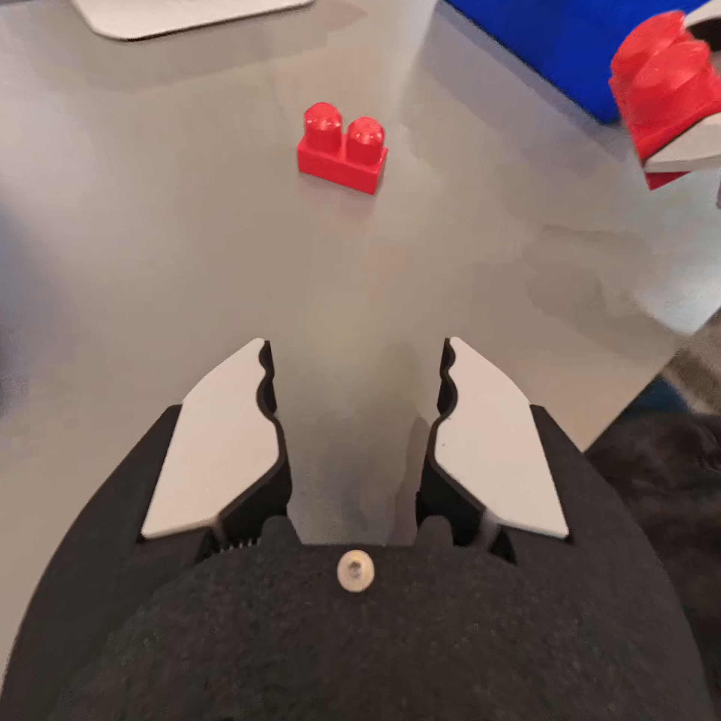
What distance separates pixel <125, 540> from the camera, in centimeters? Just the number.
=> 5.7
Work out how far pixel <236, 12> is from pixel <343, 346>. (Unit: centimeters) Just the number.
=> 37.0
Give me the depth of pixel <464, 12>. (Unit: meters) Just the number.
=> 0.354
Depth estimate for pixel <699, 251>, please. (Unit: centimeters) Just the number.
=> 25.7
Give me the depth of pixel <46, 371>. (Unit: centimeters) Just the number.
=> 16.8
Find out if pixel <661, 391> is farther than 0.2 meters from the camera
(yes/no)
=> yes
